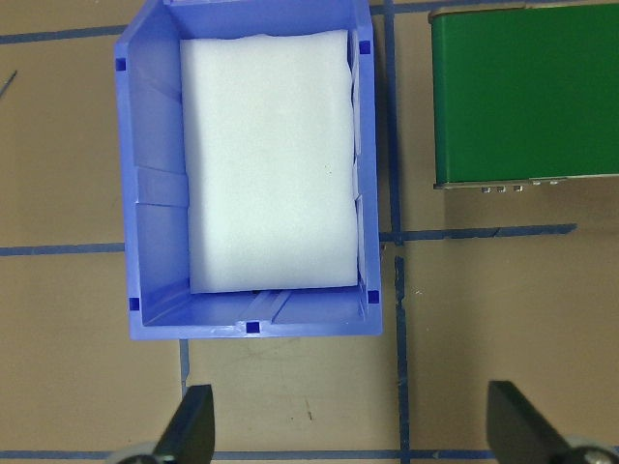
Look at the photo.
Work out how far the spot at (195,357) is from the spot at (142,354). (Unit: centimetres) 6.1 centimetres
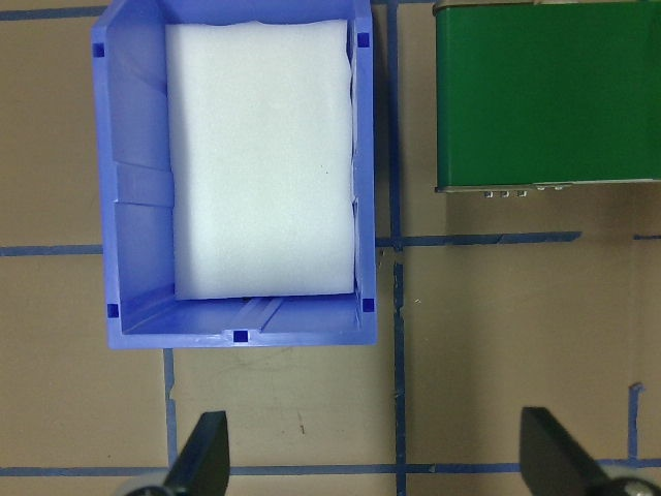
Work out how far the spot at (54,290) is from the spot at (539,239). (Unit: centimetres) 50.1 centimetres
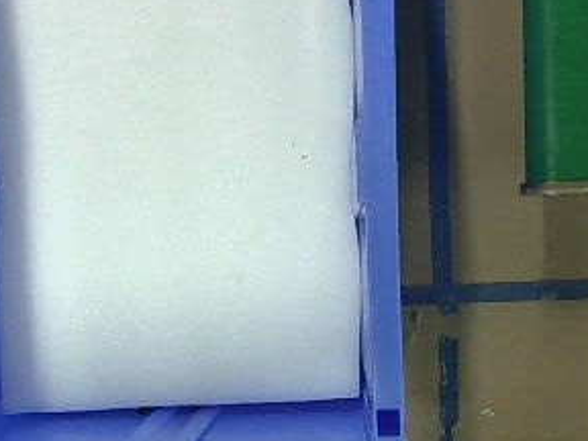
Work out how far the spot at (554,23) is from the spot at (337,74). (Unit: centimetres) 10.0 centimetres
